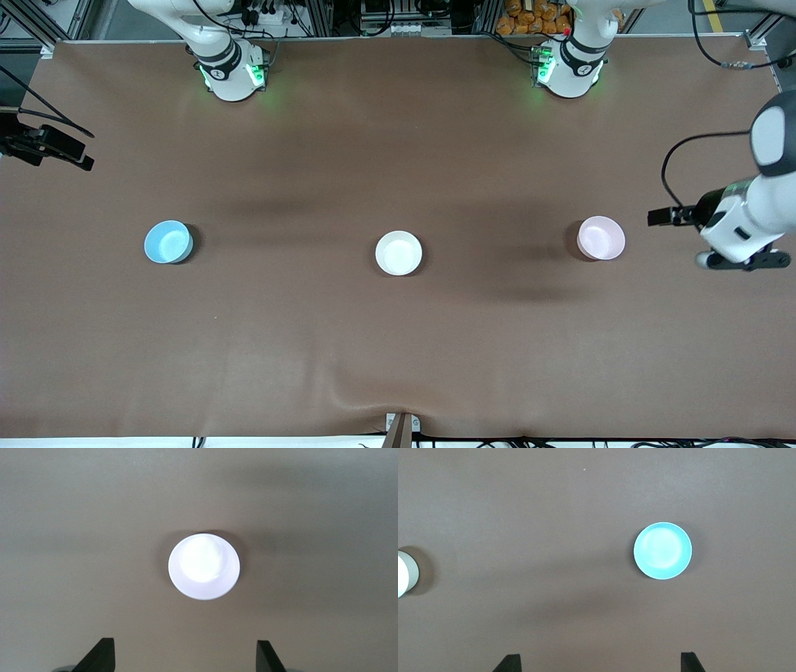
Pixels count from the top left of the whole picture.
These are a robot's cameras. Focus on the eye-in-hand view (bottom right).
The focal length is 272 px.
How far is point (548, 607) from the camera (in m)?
0.635
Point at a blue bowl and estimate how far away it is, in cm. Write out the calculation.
Position in the image: (663, 550)
Edges: (633, 551), (692, 551)
Span in pixels = 692 − 633 = 59 px
Real span ≈ 12.4 cm
Distance = focal length × real span / span in pixels = 272 × 12.4 / 59 = 57.2 cm
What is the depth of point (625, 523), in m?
0.596
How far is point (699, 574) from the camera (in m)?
0.603
